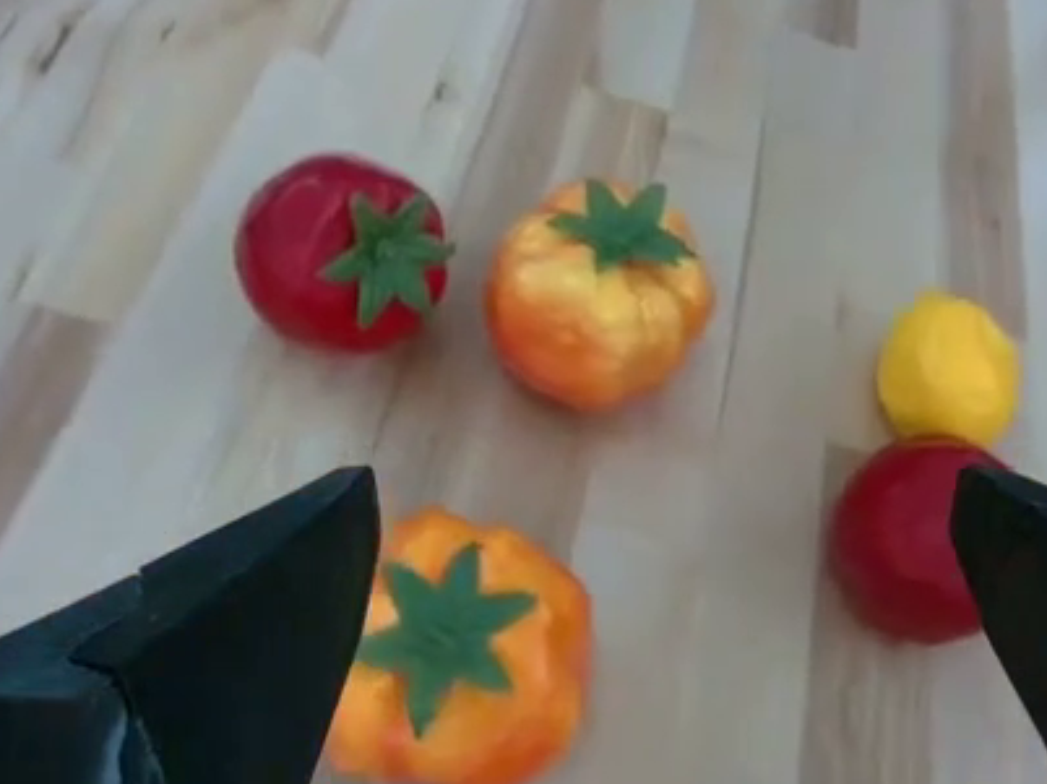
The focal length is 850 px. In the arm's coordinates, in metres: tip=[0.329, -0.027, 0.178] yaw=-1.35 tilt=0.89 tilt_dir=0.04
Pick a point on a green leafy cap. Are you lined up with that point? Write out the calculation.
Green leafy cap: pixel (433, 649)
Spot straight below the gripper: (532, 673)
Offset right in the picture ≈ -0.024 m
Offset up in the picture ≈ 0.005 m
Picture right, in the arm's axes = (cos(yaw), sin(yaw)) = (cos(-1.35), sin(-1.35)) = (0.219, -0.976)
Picture up, in the arm's axes = (-sin(yaw), cos(yaw)) = (0.976, 0.219)
Move = offset right * picture right + offset up * picture up = -0.024 * (0.219, -0.976) + 0.005 * (0.976, 0.219) = (0.000, 0.025) m
Goal = tip + move = (0.329, -0.027) + (0.000, 0.025) = (0.329, -0.002) m
Length of the move = sqrt(0.000^2 + 0.025^2) = 0.025 m
Lined up (within 0.02 m)? 0.025 >= 0.02, so no
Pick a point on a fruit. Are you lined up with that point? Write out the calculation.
Fruit: pixel (600, 290)
Spot straight below the gripper: (532, 673)
Offset right in the picture ≈ 0.018 m
Offset up in the picture ≈ 0.115 m
Picture right, in the arm's axes = (cos(yaw), sin(yaw)) = (cos(-1.35), sin(-1.35)) = (0.219, -0.976)
Picture up, in the arm's axes = (-sin(yaw), cos(yaw)) = (0.976, 0.219)
Move = offset right * picture right + offset up * picture up = 0.018 * (0.219, -0.976) + 0.115 * (0.976, 0.219) = (0.116, 0.008) m
Goal = tip + move = (0.329, -0.027) + (0.116, 0.008) = (0.445, -0.019) m
Length of the move = sqrt(0.116^2 + 0.008^2) = 0.116 m
Lined up (within 0.02 m)? 0.116 >= 0.02, so no
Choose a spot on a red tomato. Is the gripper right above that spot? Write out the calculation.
Red tomato: pixel (339, 248)
Spot straight below the gripper: (532, 673)
Offset right in the picture ≈ -0.063 m
Offset up in the picture ≈ 0.121 m
Picture right, in the arm's axes = (cos(yaw), sin(yaw)) = (cos(-1.35), sin(-1.35)) = (0.219, -0.976)
Picture up, in the arm's axes = (-sin(yaw), cos(yaw)) = (0.976, 0.219)
Move = offset right * picture right + offset up * picture up = -0.063 * (0.219, -0.976) + 0.121 * (0.976, 0.219) = (0.104, 0.088) m
Goal = tip + move = (0.329, -0.027) + (0.104, 0.088) = (0.433, 0.061) m
Length of the move = sqrt(0.104^2 + 0.088^2) = 0.136 m
Lined up (within 0.02 m)? 0.136 >= 0.02, so no
